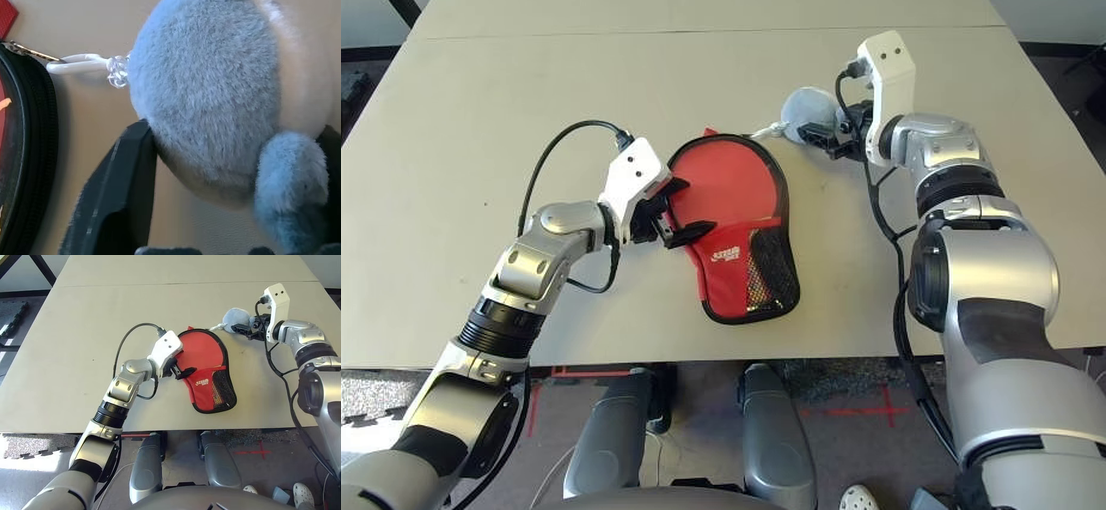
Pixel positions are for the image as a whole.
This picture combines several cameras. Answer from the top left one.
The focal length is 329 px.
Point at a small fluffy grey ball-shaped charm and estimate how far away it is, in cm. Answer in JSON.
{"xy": [229, 117], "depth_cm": 8.3}
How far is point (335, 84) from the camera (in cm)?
16.4
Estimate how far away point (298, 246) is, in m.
0.07
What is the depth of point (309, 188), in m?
0.07
